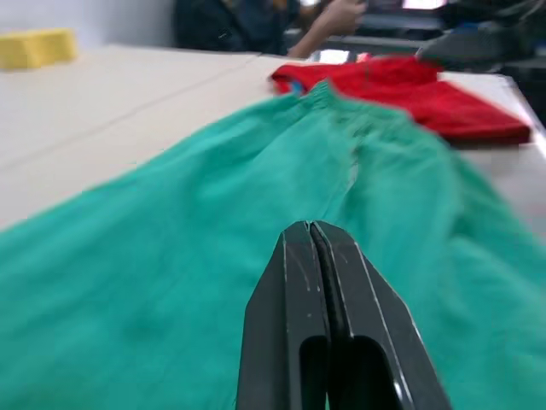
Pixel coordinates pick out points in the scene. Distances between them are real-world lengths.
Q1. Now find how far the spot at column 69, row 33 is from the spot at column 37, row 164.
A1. 46.0 centimeters.

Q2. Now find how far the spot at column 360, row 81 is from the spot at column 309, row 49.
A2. 55.5 centimeters.

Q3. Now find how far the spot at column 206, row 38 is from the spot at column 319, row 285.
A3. 98.7 centimeters.

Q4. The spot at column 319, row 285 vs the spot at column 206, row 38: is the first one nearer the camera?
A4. Yep.

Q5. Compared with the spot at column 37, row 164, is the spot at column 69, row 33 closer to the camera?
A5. Nope.

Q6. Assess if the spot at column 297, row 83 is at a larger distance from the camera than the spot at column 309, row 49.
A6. Nope.

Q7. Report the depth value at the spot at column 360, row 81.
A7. 42.3 centimeters.

